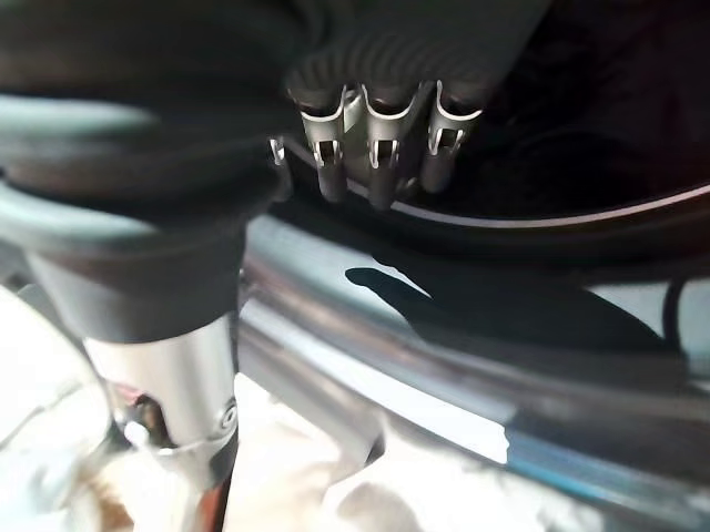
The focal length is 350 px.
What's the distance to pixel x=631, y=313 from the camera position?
5.4 inches
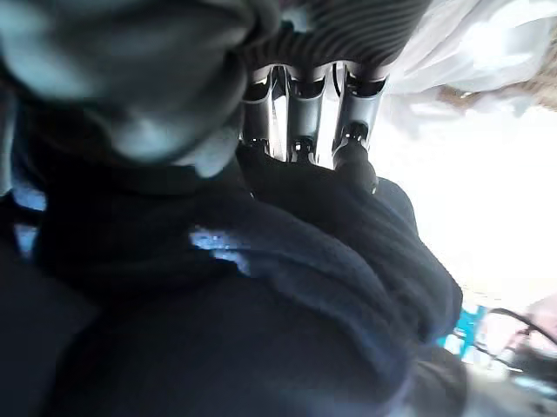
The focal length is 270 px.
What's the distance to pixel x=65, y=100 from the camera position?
1.7 inches
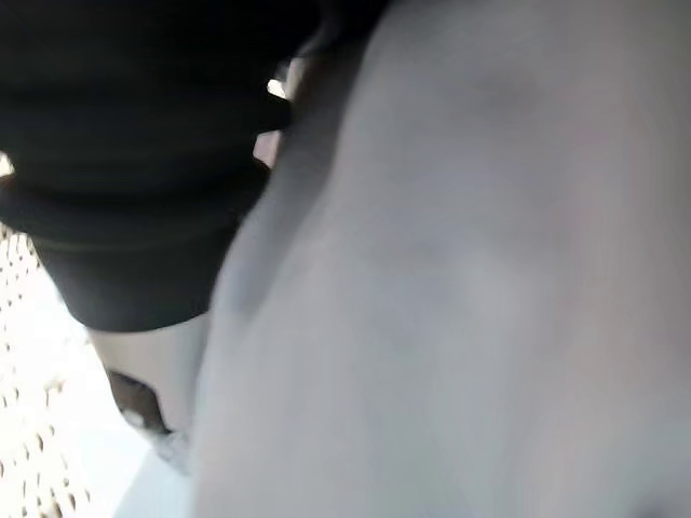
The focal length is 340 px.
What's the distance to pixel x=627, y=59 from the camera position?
3.0 inches
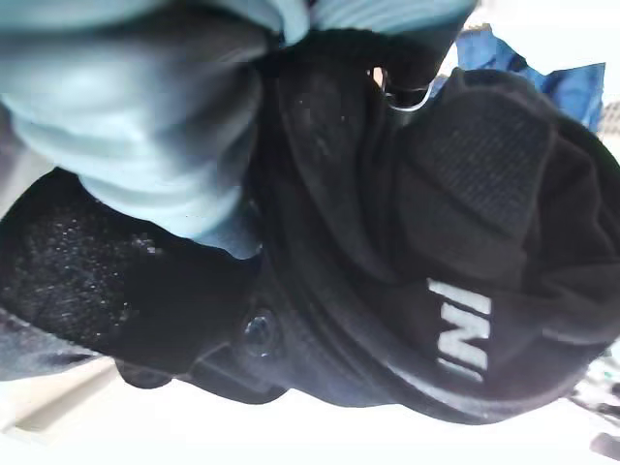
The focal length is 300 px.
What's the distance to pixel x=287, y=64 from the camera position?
2.9 inches
